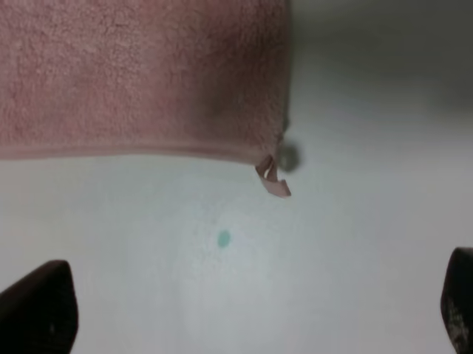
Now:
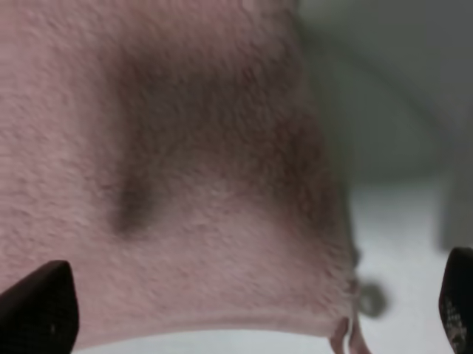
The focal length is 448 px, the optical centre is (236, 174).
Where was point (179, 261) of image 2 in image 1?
[159, 96]
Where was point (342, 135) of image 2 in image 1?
[298, 24]
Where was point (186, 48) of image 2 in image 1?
out of view
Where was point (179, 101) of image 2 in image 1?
out of view
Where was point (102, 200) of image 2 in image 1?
[112, 34]
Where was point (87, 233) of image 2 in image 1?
[92, 59]
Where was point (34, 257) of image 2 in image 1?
[41, 70]
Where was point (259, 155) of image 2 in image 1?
[240, 23]
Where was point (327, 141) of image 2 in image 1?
[287, 25]
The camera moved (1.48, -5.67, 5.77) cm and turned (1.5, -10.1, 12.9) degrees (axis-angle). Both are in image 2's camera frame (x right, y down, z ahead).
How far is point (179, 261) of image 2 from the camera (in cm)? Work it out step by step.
In image 1: (159, 96)
Lens distortion: small
With the camera's turn undone = (159, 96) rotated by (-1.5, 10.1, -12.9) degrees = (224, 119)
Parallax in y = 119 - 261 = -142 px
Pixels from centre = 119 - 174 = -55 px
Depth = (focal length · move down - pixels from centre · move ahead) / parallax = (448 · (-5.67) - (-55) · 5.77) / (-142) = (-2540.16 - (-317.35)) / (-142) = -2222.81 / (-142) = 15.7 cm
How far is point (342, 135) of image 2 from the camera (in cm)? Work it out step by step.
In image 1: (298, 24)
Lens distortion: small
With the camera's turn undone = (298, 24) rotated by (-1.5, 10.1, -12.9) degrees = (344, 13)
Parallax in y = 13 - 135 = -122 px
Pixels from centre = 13 - 174 = -161 px
Depth = (focal length · move down - pixels from centre · move ahead) / parallax = (448 · (-5.67) - (-161) · 5.77) / (-122) = (-2540.16 - (-928.97)) / (-122) = -1611.19 / (-122) = 13.2 cm
